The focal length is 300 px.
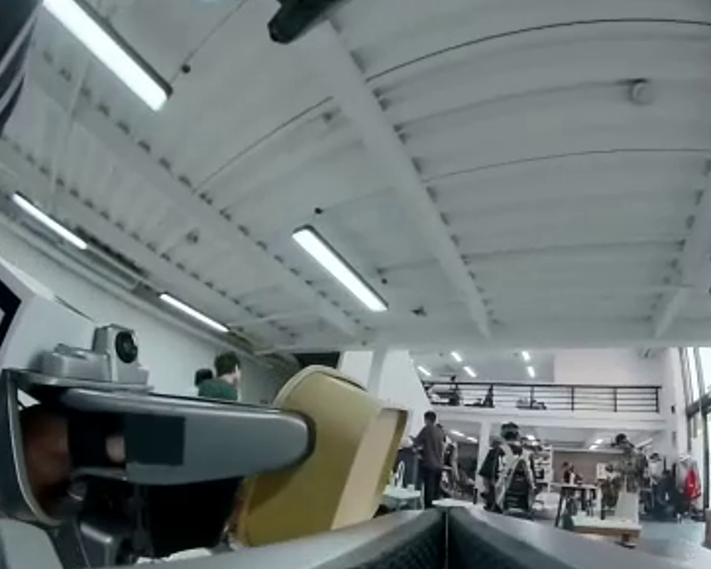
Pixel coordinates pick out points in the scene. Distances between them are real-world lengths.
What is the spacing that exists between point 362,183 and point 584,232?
5.702 ft

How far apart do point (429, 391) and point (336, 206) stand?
11.988 ft

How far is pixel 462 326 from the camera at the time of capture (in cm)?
361.0

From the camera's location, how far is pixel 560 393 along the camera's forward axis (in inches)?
167.14

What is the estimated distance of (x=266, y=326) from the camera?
5280mm

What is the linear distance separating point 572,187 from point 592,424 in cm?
449.9

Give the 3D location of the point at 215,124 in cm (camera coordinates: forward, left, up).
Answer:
(224.7, 108.1, 121.2)

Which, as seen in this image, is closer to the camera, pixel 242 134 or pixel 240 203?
pixel 242 134

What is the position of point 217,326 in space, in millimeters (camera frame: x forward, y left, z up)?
(5307, 2454, -652)

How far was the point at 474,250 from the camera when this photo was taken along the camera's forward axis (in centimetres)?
250.3

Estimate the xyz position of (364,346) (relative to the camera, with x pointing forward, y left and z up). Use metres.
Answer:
(4.384, -0.111, -0.900)

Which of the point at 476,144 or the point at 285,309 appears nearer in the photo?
the point at 476,144

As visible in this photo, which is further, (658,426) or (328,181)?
(658,426)

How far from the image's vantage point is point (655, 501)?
293.9cm

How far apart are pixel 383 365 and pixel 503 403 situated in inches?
96.22

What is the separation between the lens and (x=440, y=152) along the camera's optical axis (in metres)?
1.89

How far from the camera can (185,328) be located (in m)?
5.34

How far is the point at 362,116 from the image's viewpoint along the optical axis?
1.74 metres

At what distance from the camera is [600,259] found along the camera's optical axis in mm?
1998

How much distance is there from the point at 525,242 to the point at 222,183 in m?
2.66

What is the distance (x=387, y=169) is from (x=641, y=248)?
204.3cm
